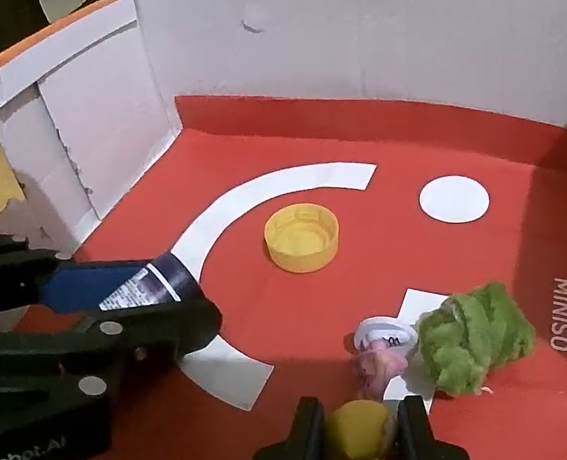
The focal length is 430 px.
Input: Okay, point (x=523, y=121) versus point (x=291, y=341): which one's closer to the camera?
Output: point (x=291, y=341)
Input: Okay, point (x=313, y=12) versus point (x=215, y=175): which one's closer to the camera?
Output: point (x=313, y=12)
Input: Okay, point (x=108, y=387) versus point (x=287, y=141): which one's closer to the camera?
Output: point (x=108, y=387)
